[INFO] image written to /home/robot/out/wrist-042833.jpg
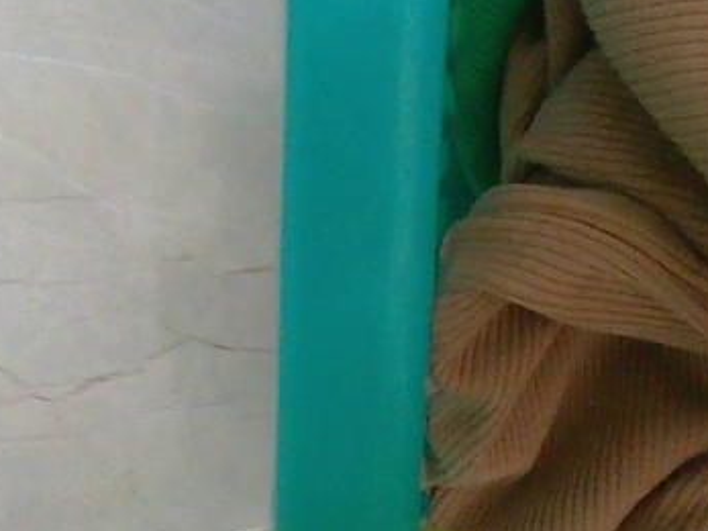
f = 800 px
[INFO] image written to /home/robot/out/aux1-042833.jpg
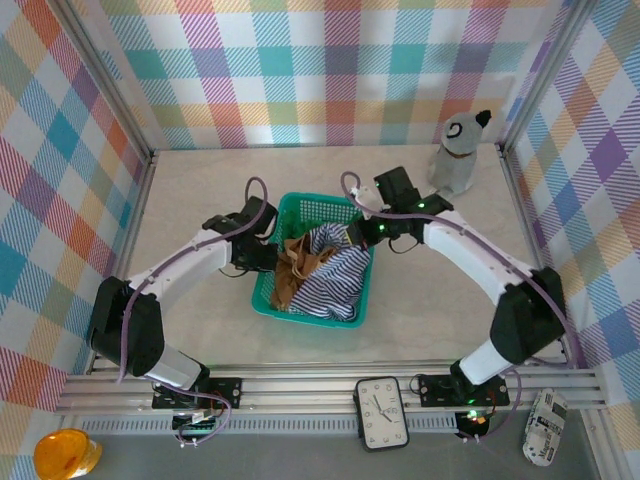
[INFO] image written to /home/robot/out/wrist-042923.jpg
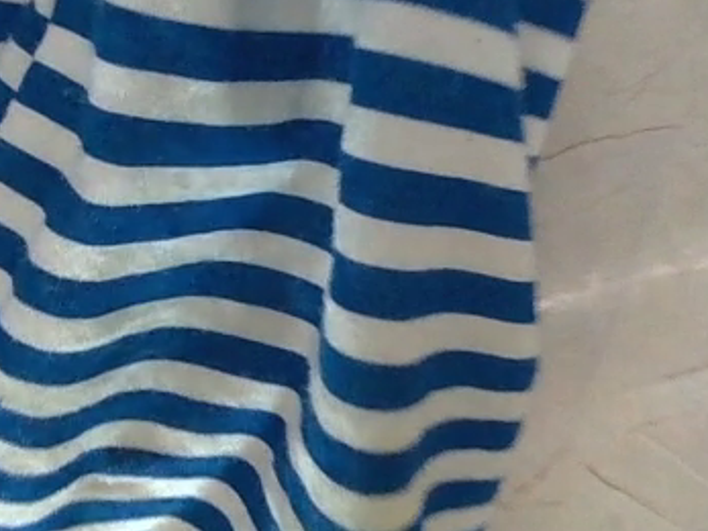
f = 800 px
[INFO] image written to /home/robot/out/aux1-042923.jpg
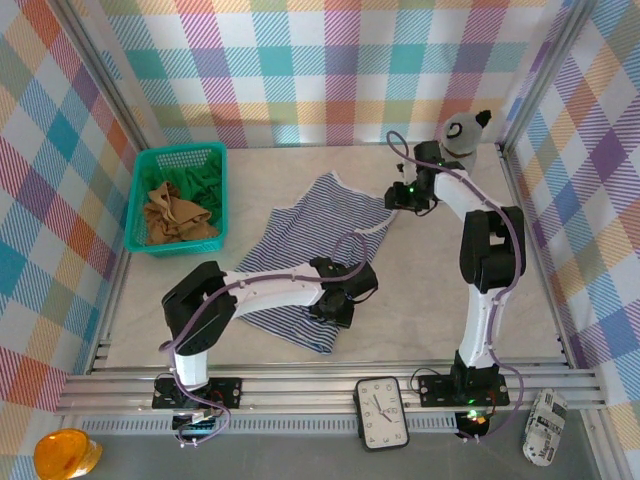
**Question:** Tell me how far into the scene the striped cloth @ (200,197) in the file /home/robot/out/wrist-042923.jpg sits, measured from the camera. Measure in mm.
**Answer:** 91mm

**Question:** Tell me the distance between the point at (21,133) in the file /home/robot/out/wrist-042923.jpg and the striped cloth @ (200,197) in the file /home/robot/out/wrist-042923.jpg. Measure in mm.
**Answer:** 24mm

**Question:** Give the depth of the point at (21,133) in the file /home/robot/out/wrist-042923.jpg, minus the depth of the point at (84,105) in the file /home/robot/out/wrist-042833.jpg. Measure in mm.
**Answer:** -70mm

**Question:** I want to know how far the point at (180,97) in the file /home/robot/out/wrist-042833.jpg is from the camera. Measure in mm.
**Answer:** 166mm

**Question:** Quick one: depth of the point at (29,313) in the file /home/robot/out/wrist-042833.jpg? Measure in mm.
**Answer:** 169mm

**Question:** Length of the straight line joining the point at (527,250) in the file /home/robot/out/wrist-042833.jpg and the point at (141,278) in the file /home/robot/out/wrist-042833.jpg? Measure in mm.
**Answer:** 94mm

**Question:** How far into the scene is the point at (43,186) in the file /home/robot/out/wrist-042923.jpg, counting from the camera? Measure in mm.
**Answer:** 93mm

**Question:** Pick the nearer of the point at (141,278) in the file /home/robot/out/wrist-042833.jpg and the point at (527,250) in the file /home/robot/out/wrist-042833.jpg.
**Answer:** the point at (527,250) in the file /home/robot/out/wrist-042833.jpg

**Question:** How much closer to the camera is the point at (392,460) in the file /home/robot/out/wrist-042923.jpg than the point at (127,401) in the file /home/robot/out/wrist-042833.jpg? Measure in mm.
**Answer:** 85mm

